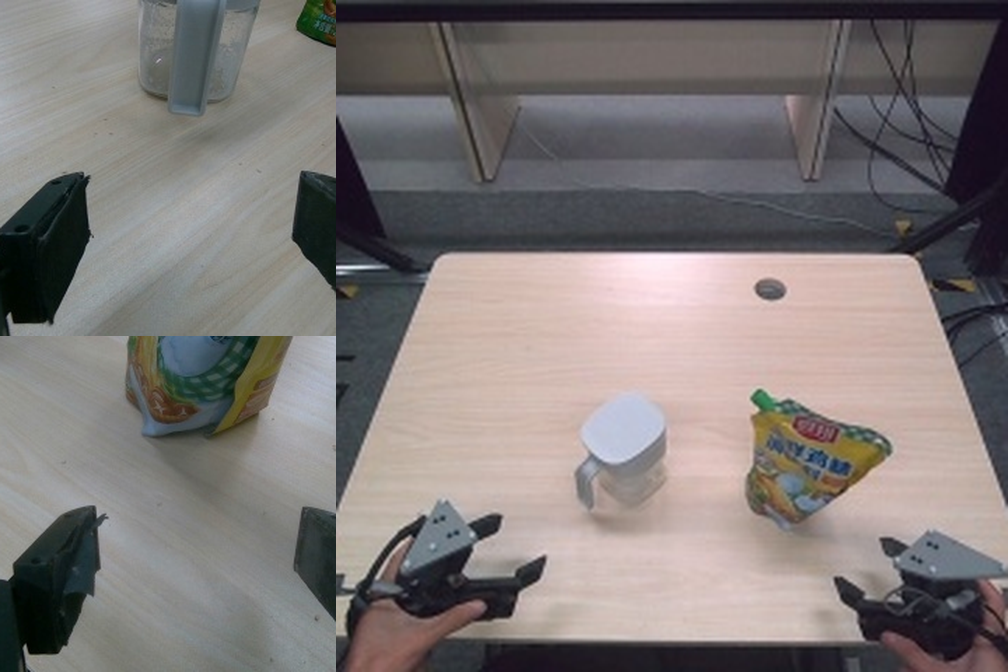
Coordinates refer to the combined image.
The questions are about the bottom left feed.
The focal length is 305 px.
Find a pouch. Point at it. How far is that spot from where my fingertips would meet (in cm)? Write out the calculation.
Where the fingertips would meet: pixel (192, 527), depth ≈ 11.2 cm
Pouch: pixel (202, 378), depth ≈ 13.2 cm
Ahead = object depth - fingertip depth = 13.2 - 11.2 = 2.0 cm
Right of the fingertips ≈ 0.6 cm
Down from the fingertips ≈ -6.3 cm
Total distance = √(ahead² + right² + down²) = √(2.0² + 0.6² + (-6.3)²) = 6.6 cm
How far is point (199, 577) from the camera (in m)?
0.14
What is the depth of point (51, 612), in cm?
6.6
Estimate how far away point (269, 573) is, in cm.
13.7
